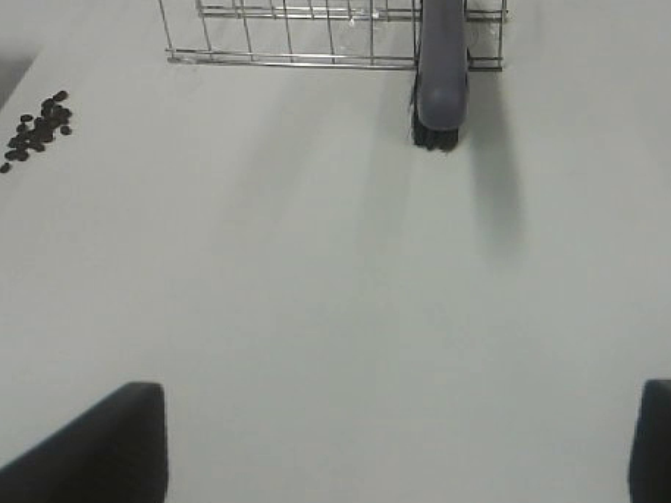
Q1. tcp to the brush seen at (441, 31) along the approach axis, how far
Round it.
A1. That'd be 16 inches.

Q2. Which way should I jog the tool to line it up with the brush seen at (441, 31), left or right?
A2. Right.

